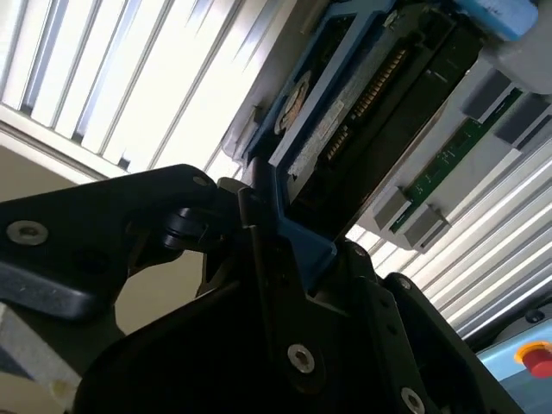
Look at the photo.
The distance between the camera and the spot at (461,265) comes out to 347 millimeters.
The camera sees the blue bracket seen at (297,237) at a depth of 119 millimeters.
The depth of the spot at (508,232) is 327 millimeters.
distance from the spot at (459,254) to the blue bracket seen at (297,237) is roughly 286 millimeters
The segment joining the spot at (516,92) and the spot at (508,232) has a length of 153 millimeters.
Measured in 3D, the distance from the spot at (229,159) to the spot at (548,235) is 315 millimeters.
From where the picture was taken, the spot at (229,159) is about 286 millimeters away.
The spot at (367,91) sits 114 millimeters from the camera.
